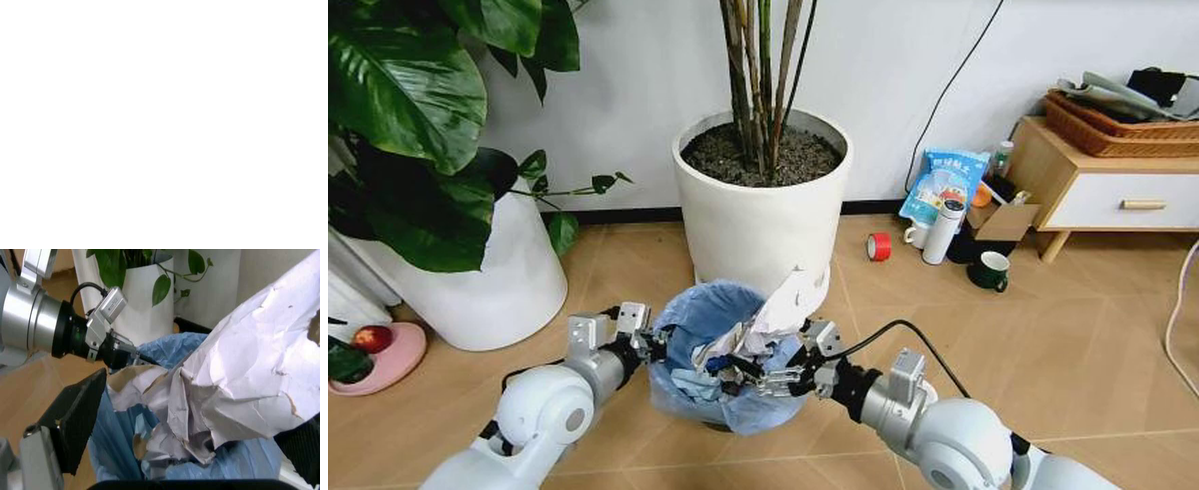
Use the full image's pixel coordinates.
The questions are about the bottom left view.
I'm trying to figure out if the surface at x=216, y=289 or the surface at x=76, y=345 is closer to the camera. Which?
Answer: the surface at x=76, y=345
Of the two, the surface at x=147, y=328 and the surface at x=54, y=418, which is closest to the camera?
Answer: the surface at x=54, y=418
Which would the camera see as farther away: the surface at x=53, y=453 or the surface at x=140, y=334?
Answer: the surface at x=140, y=334
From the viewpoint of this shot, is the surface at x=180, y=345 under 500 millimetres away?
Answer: yep
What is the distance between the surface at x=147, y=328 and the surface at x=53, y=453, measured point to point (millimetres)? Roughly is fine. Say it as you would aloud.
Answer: seven hundred fifty-six millimetres
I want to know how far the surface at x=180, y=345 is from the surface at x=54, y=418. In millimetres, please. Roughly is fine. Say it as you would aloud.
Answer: two hundred seventy-eight millimetres
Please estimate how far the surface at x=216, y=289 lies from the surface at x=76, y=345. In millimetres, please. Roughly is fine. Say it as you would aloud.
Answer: eight hundred eighty-three millimetres
